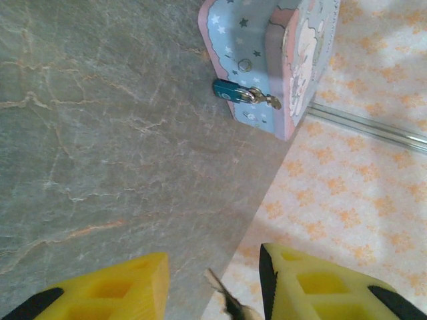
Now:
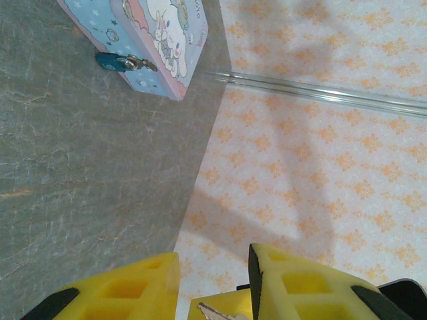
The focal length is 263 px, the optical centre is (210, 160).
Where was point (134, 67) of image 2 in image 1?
[254, 100]
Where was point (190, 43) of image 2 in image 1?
[313, 79]
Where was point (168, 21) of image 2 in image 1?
[306, 55]
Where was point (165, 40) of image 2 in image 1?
[298, 76]
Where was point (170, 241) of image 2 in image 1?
[220, 272]
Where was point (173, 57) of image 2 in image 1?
[296, 95]
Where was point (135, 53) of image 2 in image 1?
[262, 87]
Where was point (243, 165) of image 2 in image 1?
[310, 206]
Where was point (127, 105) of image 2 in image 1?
[224, 135]
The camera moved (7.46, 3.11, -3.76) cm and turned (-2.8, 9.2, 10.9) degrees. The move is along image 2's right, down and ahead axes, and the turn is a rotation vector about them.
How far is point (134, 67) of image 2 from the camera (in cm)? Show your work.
Match in image 1: (254, 100)
Lens distortion: small
With the camera's turn undone = (254, 100) rotated by (2.8, -9.2, -10.9) degrees = (199, 84)
Disparity in x = 199 - 134 = 65 px
Pixels from centre = 199 - 210 = -11 px
Depth = (focal length × move right - pixels from centre × move ahead) / disparity = (263 × 7.46 - (-11) × (-3.76)) / 65 = (1961.98 - 41.36) / 65 = 1920.62 / 65 = 29.5 cm
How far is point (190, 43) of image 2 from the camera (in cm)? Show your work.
Match in image 1: (313, 79)
Lens distortion: small
With the camera's turn undone = (313, 79) rotated by (2.8, -9.2, -10.9) degrees = (251, 55)
Disparity in x = 251 - 190 = 61 px
Pixels from centre = 251 - 210 = 41 px
Depth = (focal length × move right - pixels from centre × move ahead) / disparity = (263 × 7.46 - 41 × (-3.76)) / 61 = (1961.98 - (-154.16)) / 61 = 2116.14 / 61 = 34.7 cm
